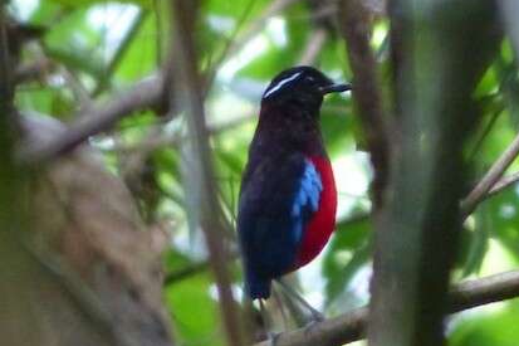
Input: Between the spot at (287, 224) and the spot at (93, 220), which is at greater depth?
Output: The spot at (287, 224).
Input: Is the spot at (453, 116) or is the bird the farther one from the camera?
Output: The bird.
Input: How far away from the viewer does the spot at (417, 196) sit?
Output: Roughly 0.523 m.
Input: How much distance lies between the spot at (417, 196) and the bird seen at (287, 181), point to point?
Output: Roughly 0.652 m.
Input: What distance separates the spot at (93, 220) from the spot at (287, 224)?
Output: Roughly 0.520 m.
